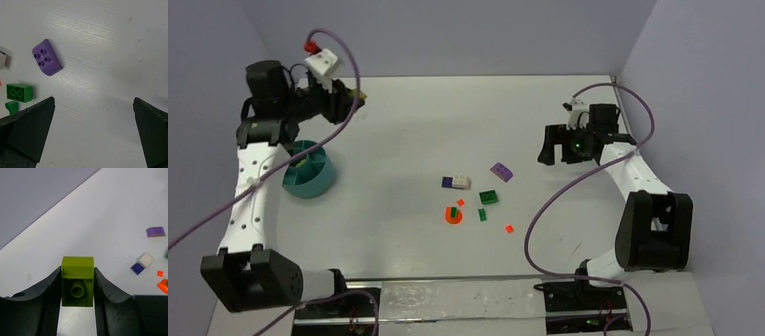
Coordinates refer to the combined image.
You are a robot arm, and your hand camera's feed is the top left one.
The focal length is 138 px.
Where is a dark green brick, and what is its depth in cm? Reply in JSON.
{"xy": [19, 92], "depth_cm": 27.8}
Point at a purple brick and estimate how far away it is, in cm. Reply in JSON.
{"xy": [46, 62], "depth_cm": 24.1}
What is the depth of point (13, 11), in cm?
26.8
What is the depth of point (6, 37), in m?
0.285
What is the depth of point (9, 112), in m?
0.305
